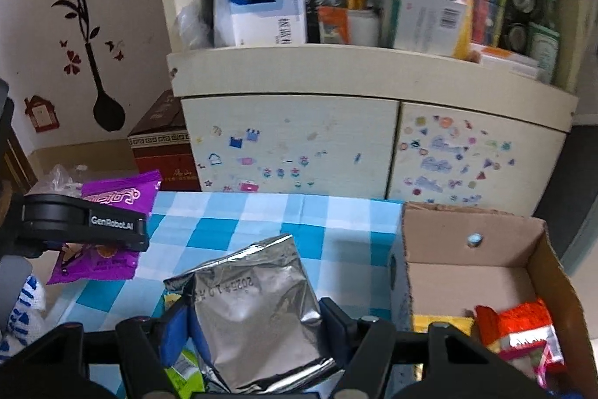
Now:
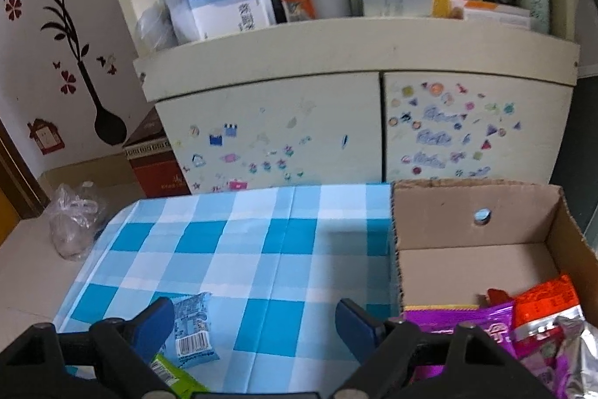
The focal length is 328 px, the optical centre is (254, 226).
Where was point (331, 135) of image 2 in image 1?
[345, 152]
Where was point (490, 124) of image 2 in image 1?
[487, 158]
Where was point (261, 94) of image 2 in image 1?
[288, 106]
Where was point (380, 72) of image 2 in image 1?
[400, 101]
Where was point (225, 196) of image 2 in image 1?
[237, 197]
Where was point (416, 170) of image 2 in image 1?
[416, 192]
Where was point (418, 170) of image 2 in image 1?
[417, 192]
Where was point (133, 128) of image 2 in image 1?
[137, 117]
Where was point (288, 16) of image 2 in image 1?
[322, 35]
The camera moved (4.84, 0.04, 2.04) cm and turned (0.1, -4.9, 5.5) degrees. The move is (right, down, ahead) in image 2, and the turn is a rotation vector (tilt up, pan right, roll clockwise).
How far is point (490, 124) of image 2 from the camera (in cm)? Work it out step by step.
In image 1: (487, 158)
Lens distortion: too large to triangulate
Depth ~ 29.0 cm
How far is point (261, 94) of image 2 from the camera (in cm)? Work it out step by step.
In image 1: (288, 106)
Lens distortion: too large to triangulate
Depth ~ 33.4 cm
